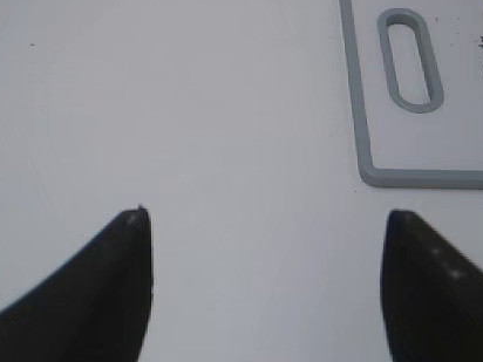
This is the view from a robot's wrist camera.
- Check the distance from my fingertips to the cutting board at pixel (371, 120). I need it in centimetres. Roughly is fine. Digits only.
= 30
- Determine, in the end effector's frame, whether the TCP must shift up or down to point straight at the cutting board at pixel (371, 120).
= down
